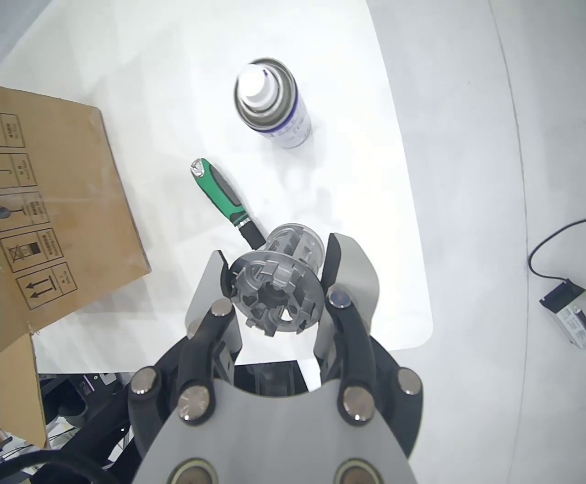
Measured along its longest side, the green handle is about 8.6 cm.
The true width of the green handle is 2.8 cm.
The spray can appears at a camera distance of 13.9 cm.
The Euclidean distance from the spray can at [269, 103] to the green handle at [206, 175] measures 13.5 cm.
